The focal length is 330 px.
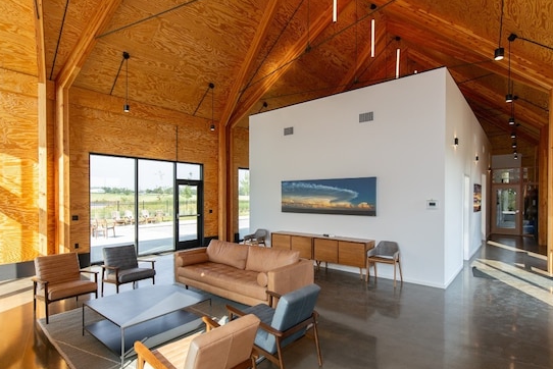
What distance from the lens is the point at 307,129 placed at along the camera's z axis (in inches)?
320

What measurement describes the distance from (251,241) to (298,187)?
1.96m

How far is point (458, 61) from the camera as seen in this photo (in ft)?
31.0

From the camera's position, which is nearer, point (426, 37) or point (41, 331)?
point (41, 331)

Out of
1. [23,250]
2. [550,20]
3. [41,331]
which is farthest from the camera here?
[23,250]

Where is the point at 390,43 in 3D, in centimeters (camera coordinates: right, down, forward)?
(336, -418, 1022)

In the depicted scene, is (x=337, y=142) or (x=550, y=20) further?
(x=337, y=142)

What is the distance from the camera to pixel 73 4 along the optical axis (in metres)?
5.99

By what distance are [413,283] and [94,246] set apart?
7136 millimetres

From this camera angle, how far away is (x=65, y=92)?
6.96 m

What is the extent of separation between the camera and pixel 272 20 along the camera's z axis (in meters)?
8.31

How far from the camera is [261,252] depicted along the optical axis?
5.56 metres

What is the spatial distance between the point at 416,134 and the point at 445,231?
6.22 feet

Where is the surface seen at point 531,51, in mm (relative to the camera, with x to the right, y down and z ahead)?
(4826, -2520, 6674)

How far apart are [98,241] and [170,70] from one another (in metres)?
4.54

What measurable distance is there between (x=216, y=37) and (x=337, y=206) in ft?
16.0

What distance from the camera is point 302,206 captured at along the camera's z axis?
805cm

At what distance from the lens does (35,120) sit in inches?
269

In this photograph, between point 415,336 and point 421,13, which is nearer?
point 415,336

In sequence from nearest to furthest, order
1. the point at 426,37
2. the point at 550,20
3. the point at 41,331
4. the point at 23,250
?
the point at 41,331 → the point at 550,20 → the point at 23,250 → the point at 426,37

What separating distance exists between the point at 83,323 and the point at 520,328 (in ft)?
18.4

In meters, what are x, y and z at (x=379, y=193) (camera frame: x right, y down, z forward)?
(2.09, 0.19, 6.93)

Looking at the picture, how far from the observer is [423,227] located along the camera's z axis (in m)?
6.37
